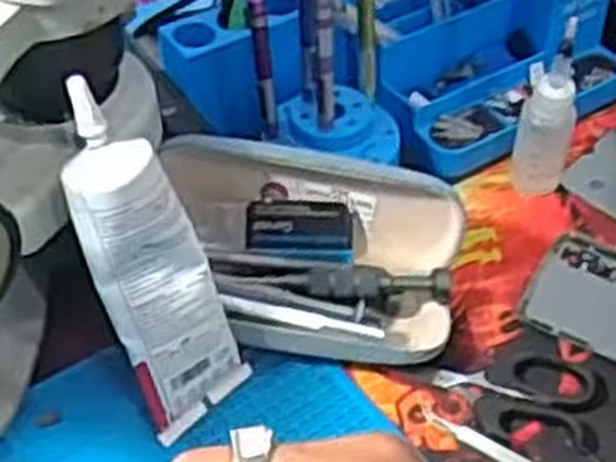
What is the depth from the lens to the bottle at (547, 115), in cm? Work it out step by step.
Edges: (560, 53), (531, 194)
True size across the view ≈ 7.9 cm
Size in the image = √((560 − 531)² + (194 − 53)²) = 144 px
Focal length ≈ 1090 px
Distance from the camera = focal length × true size / size in the image = 1090 × 7.9 / 144 = 59.8 cm
